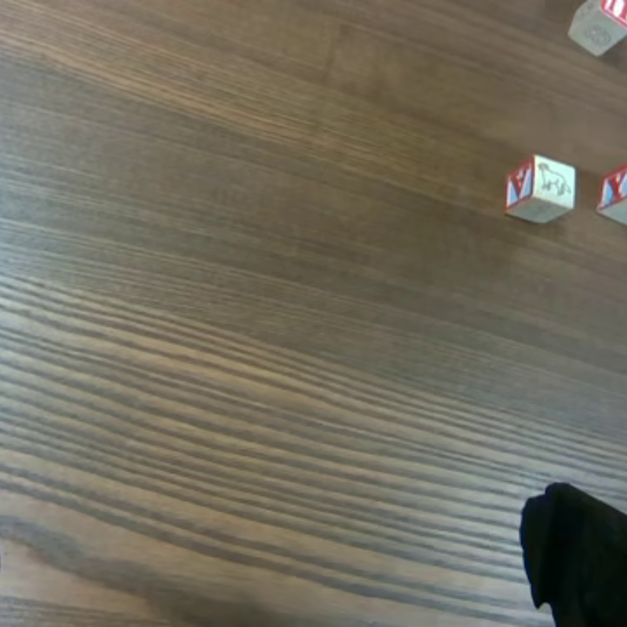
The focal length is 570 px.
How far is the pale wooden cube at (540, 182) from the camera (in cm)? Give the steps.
Actual size: about 4.2 cm
Endpoints: (540, 157), (540, 222)
Size in the image = 222 - 157 = 65 px
Distance from the camera = focal length * actual size / size in the image = 570 * 4.2 / 65 = 36.8 cm
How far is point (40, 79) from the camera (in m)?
0.315
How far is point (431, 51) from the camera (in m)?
0.386
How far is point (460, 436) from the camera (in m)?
0.334
